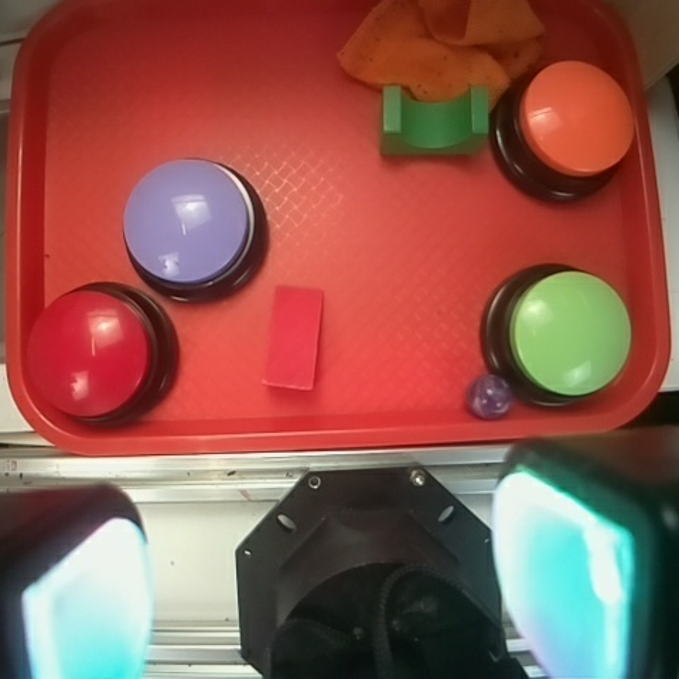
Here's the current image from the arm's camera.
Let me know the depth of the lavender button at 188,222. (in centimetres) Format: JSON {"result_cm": 25.3}
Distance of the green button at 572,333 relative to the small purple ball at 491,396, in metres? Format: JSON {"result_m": 0.057}
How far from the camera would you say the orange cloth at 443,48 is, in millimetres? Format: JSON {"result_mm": 276}
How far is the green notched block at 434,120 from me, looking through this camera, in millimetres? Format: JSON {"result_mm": 281}
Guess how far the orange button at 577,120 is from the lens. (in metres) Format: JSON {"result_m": 0.266}
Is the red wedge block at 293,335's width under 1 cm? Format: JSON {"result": false}
